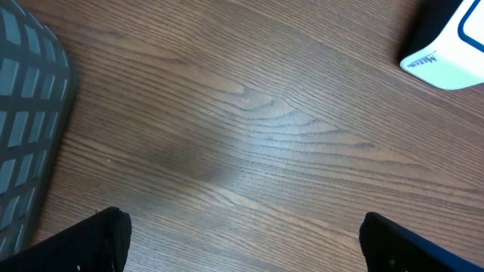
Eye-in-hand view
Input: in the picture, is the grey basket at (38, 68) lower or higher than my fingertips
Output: higher
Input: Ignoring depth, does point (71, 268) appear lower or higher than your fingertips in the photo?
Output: lower
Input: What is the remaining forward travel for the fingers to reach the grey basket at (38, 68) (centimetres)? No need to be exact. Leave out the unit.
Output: 11
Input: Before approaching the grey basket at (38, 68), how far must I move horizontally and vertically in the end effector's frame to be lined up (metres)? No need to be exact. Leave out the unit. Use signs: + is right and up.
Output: [-0.15, 0.04]
